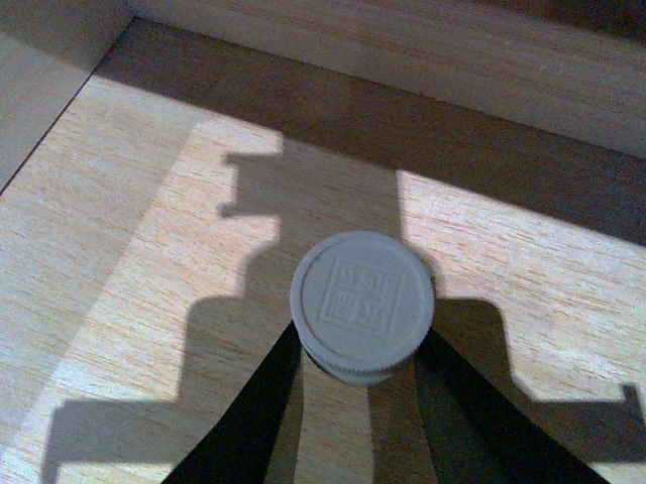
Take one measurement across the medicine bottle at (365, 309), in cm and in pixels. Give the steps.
Actual size: about 2.9 cm
Endpoints: (308, 252), (411, 354)
Size in pixels = sqrt((411 - 308)^2 + (354 - 252)^2) = 145 px
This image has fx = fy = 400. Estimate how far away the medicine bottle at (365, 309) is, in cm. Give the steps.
Distance from the camera = focal length * actual size / size in pixels = 400 * 2.9 / 145 = 8.0 cm
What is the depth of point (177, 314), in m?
0.133
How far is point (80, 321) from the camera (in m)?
0.133
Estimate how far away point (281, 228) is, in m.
0.144
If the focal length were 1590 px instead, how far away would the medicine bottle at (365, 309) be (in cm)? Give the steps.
Distance from the camera = focal length * actual size / size in pixels = 1590 * 2.9 / 145 = 31.8 cm
